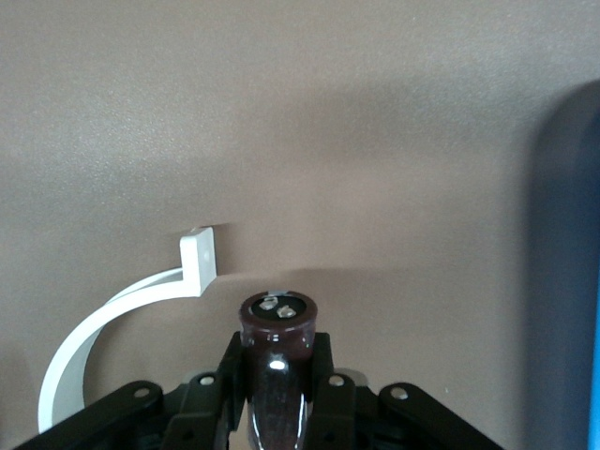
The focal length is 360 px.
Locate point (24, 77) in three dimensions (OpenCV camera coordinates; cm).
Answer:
(-11.8, -6.4, 15.3)

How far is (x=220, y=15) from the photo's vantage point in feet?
0.48

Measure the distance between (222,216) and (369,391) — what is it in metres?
0.10

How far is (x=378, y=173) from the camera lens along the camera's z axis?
163 mm

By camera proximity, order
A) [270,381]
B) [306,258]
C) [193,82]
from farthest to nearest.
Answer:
[306,258] → [193,82] → [270,381]

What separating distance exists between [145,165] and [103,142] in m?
0.02

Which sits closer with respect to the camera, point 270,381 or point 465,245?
point 270,381

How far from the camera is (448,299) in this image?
0.588ft

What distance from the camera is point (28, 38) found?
0.15 meters

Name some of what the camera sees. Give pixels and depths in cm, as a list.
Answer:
- dark capacitor (277, 369): 13.2 cm

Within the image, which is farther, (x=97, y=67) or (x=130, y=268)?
(x=130, y=268)

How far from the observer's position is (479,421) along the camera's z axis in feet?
0.65

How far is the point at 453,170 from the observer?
16.3cm

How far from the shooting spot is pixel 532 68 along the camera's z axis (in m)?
0.15

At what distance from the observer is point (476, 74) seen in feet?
0.50

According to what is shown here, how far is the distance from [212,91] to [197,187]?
42 mm

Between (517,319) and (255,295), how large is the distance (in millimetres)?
133

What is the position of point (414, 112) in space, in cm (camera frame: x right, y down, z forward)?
(4.8, -5.1, 15.6)
